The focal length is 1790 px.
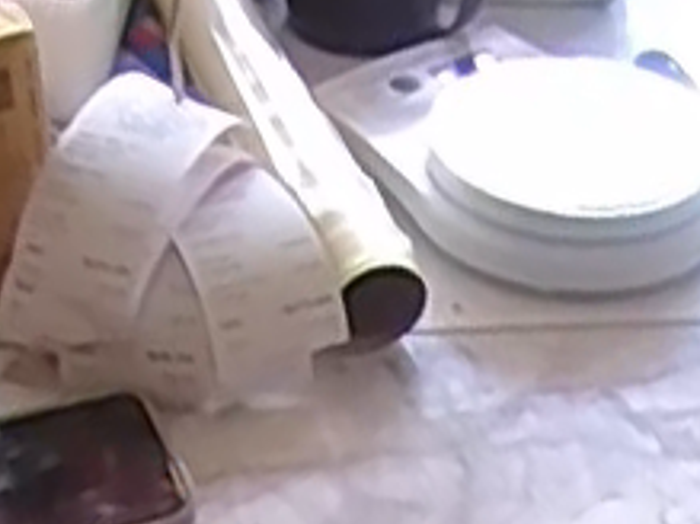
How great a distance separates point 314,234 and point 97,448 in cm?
11.1

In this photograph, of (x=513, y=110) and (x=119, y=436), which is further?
(x=513, y=110)

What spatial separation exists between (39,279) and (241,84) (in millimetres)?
133

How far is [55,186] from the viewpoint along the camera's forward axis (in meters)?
0.647

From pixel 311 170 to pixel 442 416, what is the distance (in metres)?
0.112

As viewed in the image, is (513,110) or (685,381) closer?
(685,381)

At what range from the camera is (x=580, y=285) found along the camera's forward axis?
2.373 feet

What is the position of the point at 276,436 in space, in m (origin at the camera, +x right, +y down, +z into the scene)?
(-0.027, 0.064, 0.659)

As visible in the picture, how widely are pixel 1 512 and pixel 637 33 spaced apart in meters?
0.433

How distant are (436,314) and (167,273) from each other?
0.111m

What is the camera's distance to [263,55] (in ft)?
2.530

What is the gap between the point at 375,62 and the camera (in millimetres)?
813

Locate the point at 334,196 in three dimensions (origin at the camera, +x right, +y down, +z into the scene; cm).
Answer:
(-0.6, -2.6, 69.9)

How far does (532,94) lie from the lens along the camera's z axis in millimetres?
788

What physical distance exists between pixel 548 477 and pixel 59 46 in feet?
0.904

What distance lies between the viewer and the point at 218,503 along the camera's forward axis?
0.634 m

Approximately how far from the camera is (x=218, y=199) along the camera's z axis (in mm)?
662

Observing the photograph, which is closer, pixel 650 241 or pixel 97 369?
pixel 97 369

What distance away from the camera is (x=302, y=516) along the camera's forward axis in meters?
0.626

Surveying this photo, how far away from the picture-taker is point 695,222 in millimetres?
738

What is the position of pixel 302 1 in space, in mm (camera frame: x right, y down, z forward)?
(-22, -119, 817)
